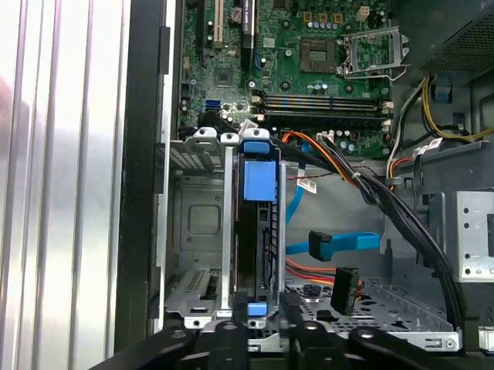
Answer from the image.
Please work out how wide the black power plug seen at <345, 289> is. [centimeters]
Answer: 1.6 cm
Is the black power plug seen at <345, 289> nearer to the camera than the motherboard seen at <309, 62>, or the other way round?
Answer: the black power plug
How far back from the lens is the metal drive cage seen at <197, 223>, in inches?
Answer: 13.9 in
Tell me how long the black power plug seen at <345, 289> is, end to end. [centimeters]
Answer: 2.6 cm
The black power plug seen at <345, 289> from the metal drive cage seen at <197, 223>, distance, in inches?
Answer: 8.2 in
